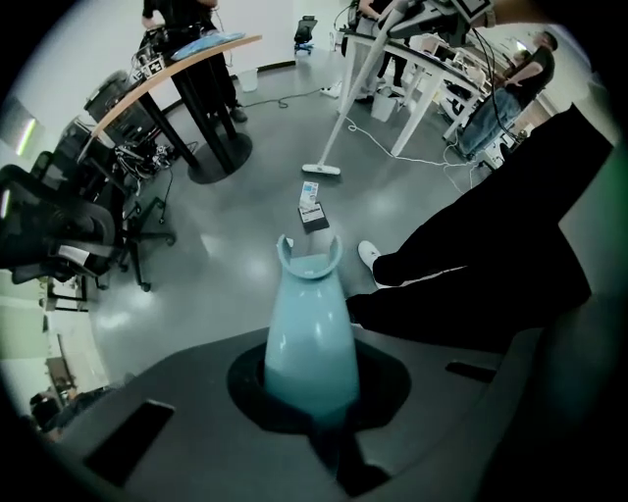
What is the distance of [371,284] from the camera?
838 millimetres

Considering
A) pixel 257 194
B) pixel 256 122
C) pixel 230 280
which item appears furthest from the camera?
pixel 256 122

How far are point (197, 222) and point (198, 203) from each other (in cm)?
15.7

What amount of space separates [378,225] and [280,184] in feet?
2.336

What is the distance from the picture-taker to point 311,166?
937 mm

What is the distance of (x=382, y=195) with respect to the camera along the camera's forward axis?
96.5cm

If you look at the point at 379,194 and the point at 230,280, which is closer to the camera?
the point at 230,280

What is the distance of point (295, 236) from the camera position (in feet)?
2.863

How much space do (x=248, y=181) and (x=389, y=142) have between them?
126.4 cm

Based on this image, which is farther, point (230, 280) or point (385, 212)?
point (385, 212)

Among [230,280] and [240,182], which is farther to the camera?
[240,182]

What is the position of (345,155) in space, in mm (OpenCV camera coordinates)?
(243, -741, 1033)

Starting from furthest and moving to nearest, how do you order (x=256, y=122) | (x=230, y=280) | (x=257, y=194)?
(x=256, y=122), (x=257, y=194), (x=230, y=280)

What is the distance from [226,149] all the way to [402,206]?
1.505 meters

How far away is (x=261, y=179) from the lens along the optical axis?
3.141ft

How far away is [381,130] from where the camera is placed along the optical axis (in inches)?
44.89

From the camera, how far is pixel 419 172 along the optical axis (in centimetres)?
104.7

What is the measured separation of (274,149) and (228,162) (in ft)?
1.224

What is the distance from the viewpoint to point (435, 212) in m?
0.972

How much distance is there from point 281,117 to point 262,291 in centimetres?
157.8

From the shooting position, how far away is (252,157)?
3.307ft

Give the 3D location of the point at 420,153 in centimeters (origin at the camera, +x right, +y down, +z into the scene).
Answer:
(103.5, -94.7, 111.8)

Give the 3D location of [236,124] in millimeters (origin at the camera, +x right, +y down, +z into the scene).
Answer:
(-785, -1273, 1124)
